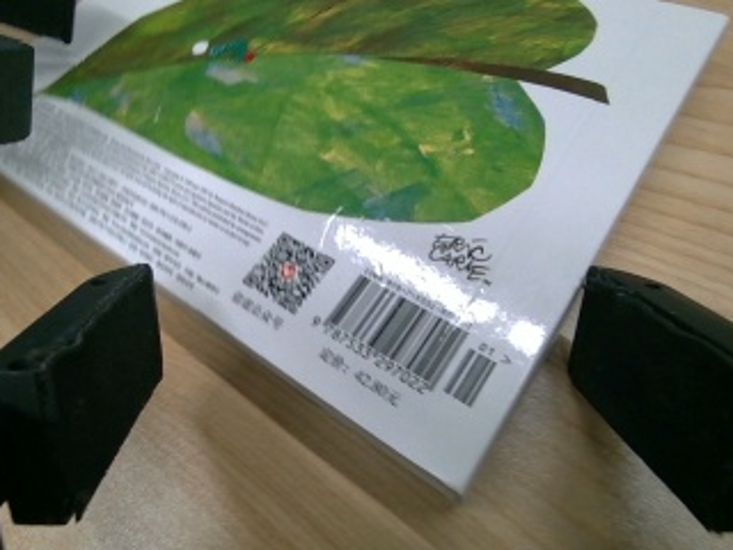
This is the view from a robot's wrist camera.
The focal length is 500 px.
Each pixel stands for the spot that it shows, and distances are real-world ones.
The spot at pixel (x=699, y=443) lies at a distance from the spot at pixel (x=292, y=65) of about 12.4 centimetres.
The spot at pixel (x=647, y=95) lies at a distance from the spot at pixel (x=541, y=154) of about 3.0 centimetres.
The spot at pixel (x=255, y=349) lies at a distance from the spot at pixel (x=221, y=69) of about 8.6 centimetres.
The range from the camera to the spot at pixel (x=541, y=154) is 11.8 centimetres.
